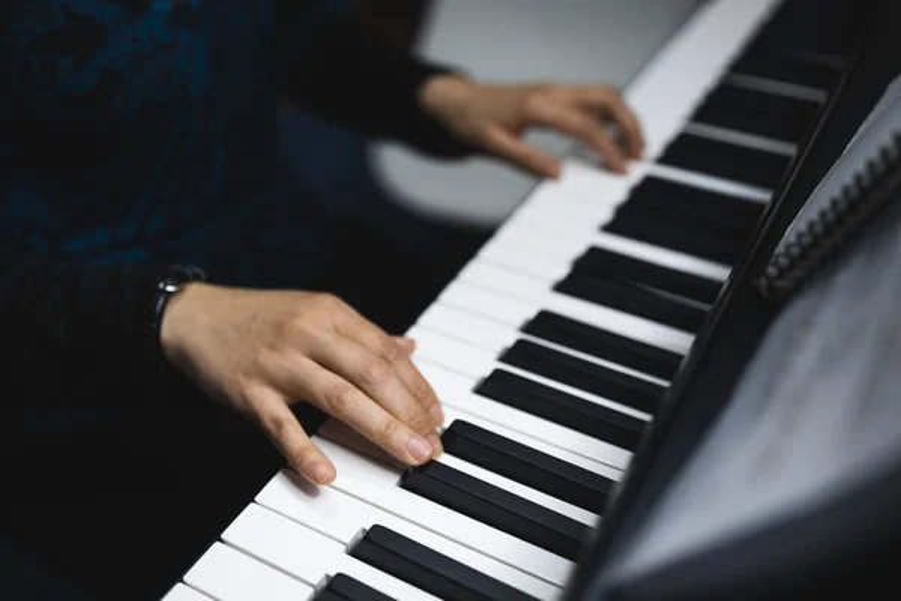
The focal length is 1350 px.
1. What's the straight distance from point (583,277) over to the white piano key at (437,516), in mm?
213
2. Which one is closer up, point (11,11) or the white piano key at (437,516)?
white piano key at (437,516)
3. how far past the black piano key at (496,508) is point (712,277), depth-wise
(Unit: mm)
156
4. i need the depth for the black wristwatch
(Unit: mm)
724
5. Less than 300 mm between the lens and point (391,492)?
no
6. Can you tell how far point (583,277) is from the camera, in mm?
795
